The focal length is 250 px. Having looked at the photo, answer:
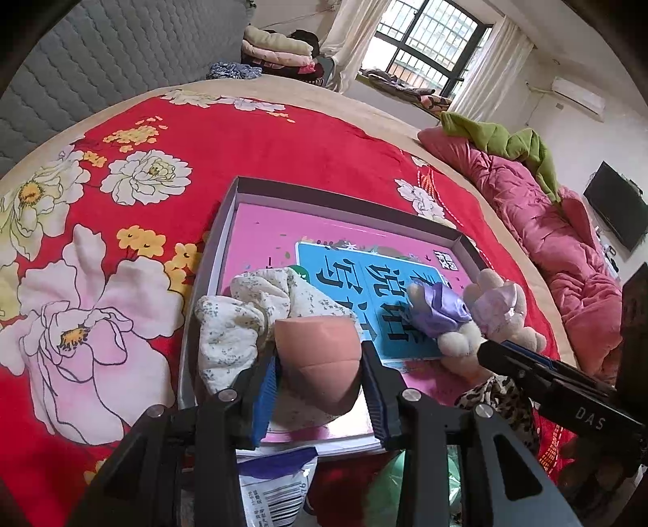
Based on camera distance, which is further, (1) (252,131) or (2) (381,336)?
(1) (252,131)

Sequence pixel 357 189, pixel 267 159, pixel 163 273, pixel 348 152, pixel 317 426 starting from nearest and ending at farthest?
1. pixel 317 426
2. pixel 163 273
3. pixel 267 159
4. pixel 357 189
5. pixel 348 152

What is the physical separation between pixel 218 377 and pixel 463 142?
44.00 inches

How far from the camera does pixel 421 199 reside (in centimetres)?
39.9

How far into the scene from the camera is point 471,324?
6.20 inches

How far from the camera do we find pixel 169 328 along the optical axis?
0.408 feet

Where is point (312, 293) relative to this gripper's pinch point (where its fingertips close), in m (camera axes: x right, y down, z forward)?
(-0.005, -0.029, 0.022)

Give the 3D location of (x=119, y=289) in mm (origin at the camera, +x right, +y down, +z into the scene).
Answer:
(-134, 4, 125)

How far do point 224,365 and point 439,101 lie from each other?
3.173 meters

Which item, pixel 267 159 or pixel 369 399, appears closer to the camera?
pixel 369 399

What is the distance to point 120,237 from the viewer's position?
13.8cm

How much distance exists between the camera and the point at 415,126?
90.92 inches

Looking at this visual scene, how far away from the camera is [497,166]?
72.7cm

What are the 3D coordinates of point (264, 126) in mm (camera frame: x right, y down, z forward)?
(-99, -273, 363)

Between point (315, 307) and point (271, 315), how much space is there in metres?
0.032

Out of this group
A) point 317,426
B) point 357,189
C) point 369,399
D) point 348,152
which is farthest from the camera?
point 348,152

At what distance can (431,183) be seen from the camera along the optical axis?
1.587 ft

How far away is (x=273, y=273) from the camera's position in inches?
5.91

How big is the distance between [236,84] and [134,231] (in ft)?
2.934

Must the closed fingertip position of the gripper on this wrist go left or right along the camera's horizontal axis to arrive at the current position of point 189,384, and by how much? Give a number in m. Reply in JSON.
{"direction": "left", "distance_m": 0.057}

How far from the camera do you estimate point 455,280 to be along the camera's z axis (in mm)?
269

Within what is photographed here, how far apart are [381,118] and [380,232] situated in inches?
44.31

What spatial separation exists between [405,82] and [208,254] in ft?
11.175

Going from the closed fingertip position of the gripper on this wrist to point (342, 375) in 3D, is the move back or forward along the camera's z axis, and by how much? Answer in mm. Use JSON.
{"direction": "back", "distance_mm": 33}

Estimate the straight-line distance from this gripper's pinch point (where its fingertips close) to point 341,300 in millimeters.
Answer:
64

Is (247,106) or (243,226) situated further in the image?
(247,106)

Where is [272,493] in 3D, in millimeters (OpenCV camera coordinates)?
(-17, 74, 63)
